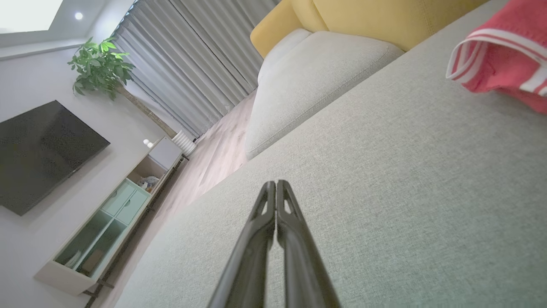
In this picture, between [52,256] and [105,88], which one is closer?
[52,256]

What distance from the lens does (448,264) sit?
144mm

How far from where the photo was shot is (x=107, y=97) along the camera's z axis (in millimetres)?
2923

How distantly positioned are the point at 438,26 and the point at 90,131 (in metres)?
3.21

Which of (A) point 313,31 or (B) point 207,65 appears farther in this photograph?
(B) point 207,65

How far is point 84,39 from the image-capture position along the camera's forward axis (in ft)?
10.11

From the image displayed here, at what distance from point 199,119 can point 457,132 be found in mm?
4188

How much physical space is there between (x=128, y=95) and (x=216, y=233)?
3.56 m

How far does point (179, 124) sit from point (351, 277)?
4.36 m

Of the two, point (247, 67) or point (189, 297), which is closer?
point (189, 297)

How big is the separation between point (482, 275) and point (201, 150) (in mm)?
3191

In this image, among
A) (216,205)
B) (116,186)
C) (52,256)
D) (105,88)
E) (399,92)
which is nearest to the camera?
(399,92)

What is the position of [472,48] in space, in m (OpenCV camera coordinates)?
(0.173, -0.108, 0.175)

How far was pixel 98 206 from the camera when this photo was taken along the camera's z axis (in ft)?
6.15

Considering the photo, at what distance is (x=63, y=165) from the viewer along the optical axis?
6.624 feet

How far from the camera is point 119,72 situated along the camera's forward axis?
9.192 ft

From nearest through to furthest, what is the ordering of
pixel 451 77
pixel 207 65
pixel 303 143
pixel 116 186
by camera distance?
pixel 451 77, pixel 303 143, pixel 116 186, pixel 207 65

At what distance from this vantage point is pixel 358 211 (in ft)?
0.69

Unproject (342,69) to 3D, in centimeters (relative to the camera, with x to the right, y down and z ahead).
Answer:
(19.3, -28.8, 58.9)

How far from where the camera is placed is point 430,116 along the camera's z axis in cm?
22.9

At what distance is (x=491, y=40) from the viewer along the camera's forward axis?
0.15 m

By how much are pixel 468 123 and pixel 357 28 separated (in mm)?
814

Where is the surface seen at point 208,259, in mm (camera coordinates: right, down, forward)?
(-103, 139, 330)
